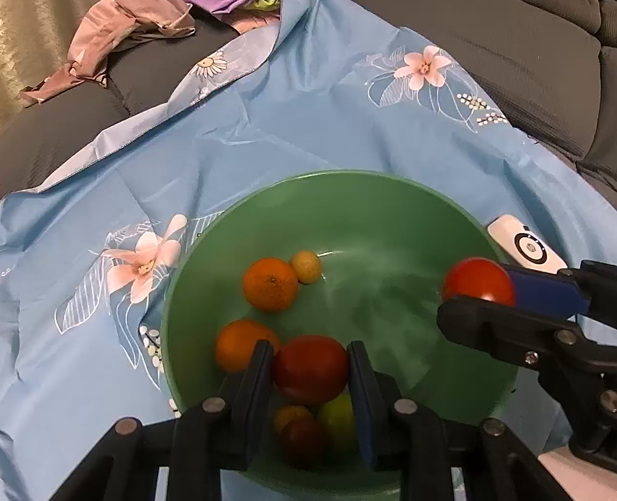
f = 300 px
How far off is the spot at <200, 438> from whoever took this picture?
Options: 2.2 centimeters | 5.8 centimeters | 1.3 centimeters | 3.6 centimeters
Answer:
5.8 centimeters
depth from camera for the spot at <513, 263>
Options: 16.6 centimeters | 11.7 centimeters | 23.6 centimeters | 8.2 centimeters
Answer:
23.6 centimeters
please estimate depth for the spot at <200, 167>
Options: 71.0 centimeters | 34.4 centimeters
Answer:
34.4 centimeters
How far off is the spot at <224, 199> from whoever took this picture?
Options: 11.4 centimeters | 32.4 centimeters | 19.2 centimeters | 6.8 centimeters
Answer:
32.4 centimeters
Estimate how far from the lens the spot at <240, 414> is.
Options: 7.1 centimeters | 14.9 centimeters
Answer:
7.1 centimeters
